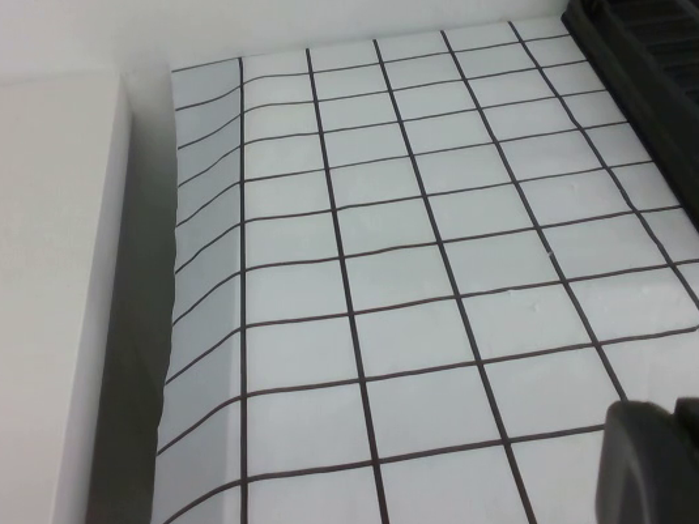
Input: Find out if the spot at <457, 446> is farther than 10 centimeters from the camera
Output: Yep
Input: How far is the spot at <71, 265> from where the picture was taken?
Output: 0.413 meters
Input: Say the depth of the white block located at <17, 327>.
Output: 0.381 meters
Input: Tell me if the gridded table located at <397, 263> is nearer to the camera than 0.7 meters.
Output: Yep
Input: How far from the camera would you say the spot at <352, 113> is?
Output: 0.508 meters
